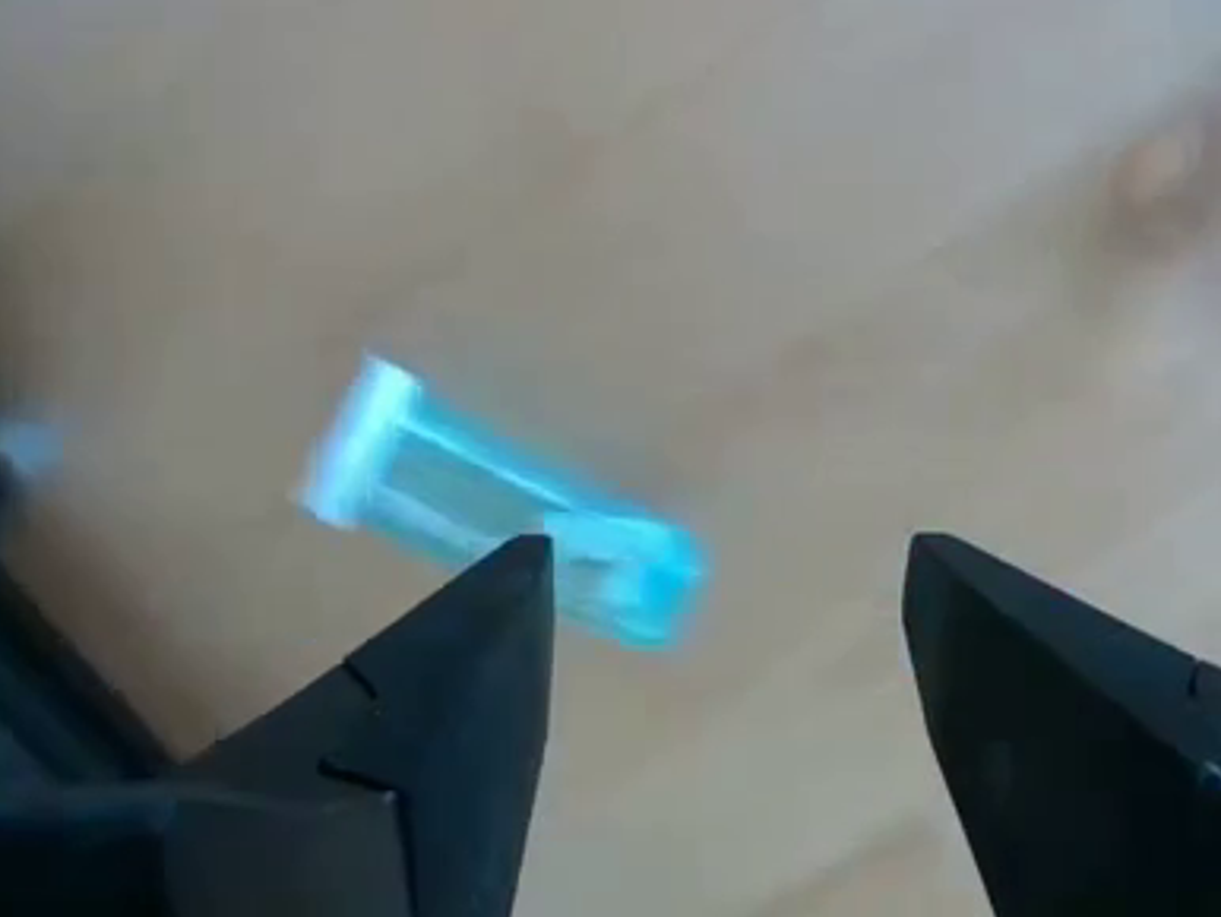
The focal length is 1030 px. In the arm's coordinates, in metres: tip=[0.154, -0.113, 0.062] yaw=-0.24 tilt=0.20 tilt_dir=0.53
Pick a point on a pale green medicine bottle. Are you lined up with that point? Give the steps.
Pale green medicine bottle: at (501, 507)
Where the gripper would land: (627, 426)
Offset right in the picture: about -0.023 m
Offset up in the picture: about -0.015 m
Picture right, in the arm's axes = (cos(yaw), sin(yaw)) = (cos(-0.24), sin(-0.24)) = (0.971, -0.238)
Picture up, in the arm's axes = (-sin(yaw), cos(yaw)) = (0.238, 0.971)
Move = offset right * picture right + offset up * picture up = -0.023 * (0.971, -0.238) + (-0.015) * (0.238, 0.971) = (-0.026, -0.009) m
Goal = tip + move = (0.154, -0.113) + (-0.026, -0.009) = (0.128, -0.122) m
Length of the move = sqrt((-0.026)^2 + (-0.009)^2) = 0.028 m
Lined up (within 0.02 m)? 0.028 >= 0.02, so no
